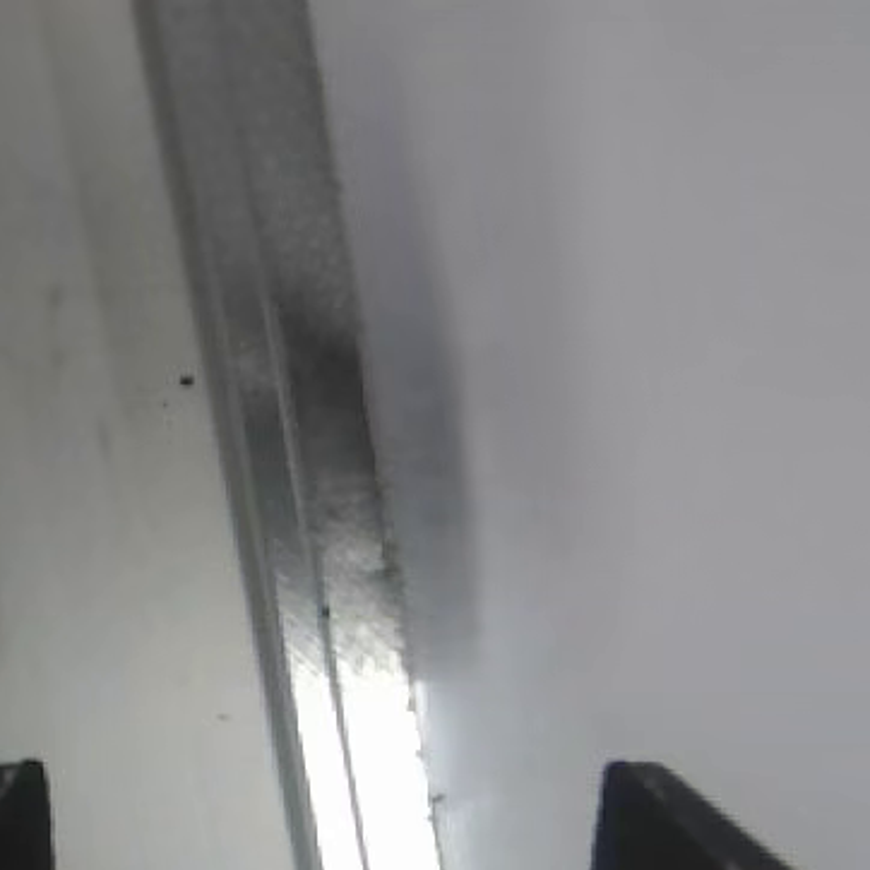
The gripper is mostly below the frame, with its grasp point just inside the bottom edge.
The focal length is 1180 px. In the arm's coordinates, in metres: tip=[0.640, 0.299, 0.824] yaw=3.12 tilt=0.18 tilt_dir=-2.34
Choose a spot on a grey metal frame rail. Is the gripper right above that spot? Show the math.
Grey metal frame rail: pixel (292, 553)
Going straight down, the gripper lands at: (252, 674)
Gap right in the picture ≈ 0.005 m
Gap up in the picture ≈ 0.018 m
Picture right, in the arm's axes = (cos(yaw), sin(yaw)) = (cos(3.12), sin(3.12)) = (-1.000, 0.022)
Picture up, in the arm's axes = (-sin(yaw), cos(yaw)) = (-0.022, -1.000)
Move = gap right * picture right + gap up * picture up = 0.005 * (-1.000, 0.022) + 0.018 * (-0.022, -1.000) = (-0.005, -0.018) m
Goal = tip + move = (0.640, 0.299) + (-0.005, -0.018) = (0.635, 0.281) m
Length of the move = sqrt((-0.005)^2 + (-0.018)^2) = 0.019 m
Lined up (within 0.02 m)? 0.019 < 0.02, so yes
